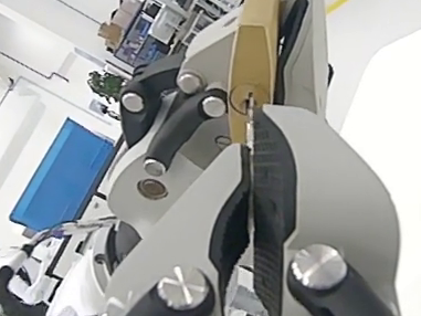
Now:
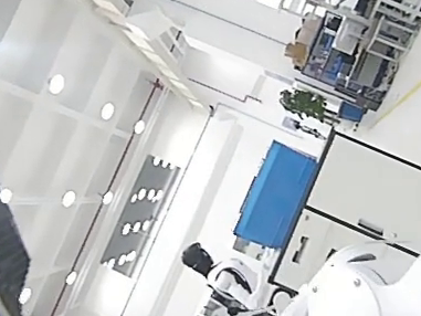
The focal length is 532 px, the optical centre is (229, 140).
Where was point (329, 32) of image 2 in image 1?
[147, 18]
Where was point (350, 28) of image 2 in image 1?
[168, 17]
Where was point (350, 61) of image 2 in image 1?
[165, 50]
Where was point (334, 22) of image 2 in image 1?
[152, 9]
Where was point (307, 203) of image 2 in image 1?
[98, 189]
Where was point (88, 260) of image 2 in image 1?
out of view
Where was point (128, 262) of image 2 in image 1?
out of view
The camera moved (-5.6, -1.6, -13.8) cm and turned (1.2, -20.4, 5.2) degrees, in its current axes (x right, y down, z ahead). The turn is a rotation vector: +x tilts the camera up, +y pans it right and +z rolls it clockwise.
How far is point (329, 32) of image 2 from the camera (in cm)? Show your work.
In image 1: (147, 18)
Lens distortion: small
With the camera's turn undone = (147, 18) rotated by (-1.2, 20.4, -5.2) degrees = (328, 28)
Shift in y = 28 - 32 = -4 px, too small to triangulate
Depth ≈ 671.0 cm
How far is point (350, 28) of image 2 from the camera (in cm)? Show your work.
In image 1: (168, 17)
Lens distortion: small
With the camera's turn undone = (168, 17) rotated by (-1.2, 20.4, -5.2) degrees = (349, 24)
Shift in y = 24 - 28 = -4 px, too small to triangulate
Depth ≈ 667.0 cm
